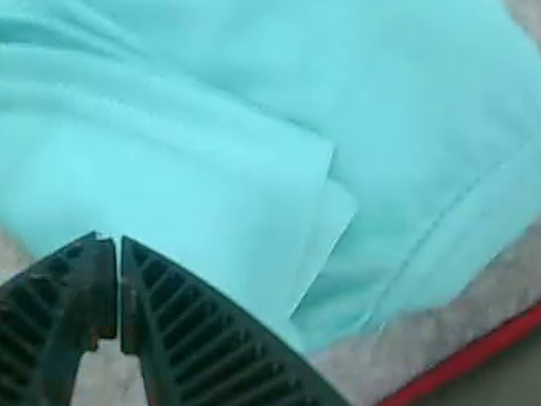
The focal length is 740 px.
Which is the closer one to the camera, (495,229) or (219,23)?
(219,23)

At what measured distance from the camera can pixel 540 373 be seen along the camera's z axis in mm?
219

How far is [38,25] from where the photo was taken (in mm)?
168

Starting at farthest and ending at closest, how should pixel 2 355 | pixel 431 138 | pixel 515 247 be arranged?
1. pixel 515 247
2. pixel 431 138
3. pixel 2 355

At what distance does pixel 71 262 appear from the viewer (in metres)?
0.122

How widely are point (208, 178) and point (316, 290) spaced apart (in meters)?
0.046

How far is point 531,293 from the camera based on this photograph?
242 mm

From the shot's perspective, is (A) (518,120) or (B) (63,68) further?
(A) (518,120)

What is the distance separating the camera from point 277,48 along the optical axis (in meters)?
0.185

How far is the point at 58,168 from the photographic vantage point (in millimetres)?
177

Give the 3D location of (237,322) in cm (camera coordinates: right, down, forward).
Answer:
(-0.5, 1.7, 10.9)

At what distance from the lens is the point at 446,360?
0.241 metres

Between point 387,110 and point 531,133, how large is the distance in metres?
0.039

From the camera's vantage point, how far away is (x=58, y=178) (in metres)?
0.178

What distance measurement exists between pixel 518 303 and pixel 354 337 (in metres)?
0.051

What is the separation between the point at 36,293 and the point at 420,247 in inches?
4.80

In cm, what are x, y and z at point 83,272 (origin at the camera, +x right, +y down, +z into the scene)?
(-3.0, 1.1, 11.9)

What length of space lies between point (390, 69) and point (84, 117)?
0.078 metres

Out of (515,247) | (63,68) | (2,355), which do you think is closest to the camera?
(2,355)

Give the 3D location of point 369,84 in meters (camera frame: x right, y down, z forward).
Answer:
(0.025, -0.030, 0.193)

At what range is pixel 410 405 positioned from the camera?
22.7 centimetres

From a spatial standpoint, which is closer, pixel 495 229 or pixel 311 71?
pixel 311 71

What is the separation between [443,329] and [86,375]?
0.358 ft
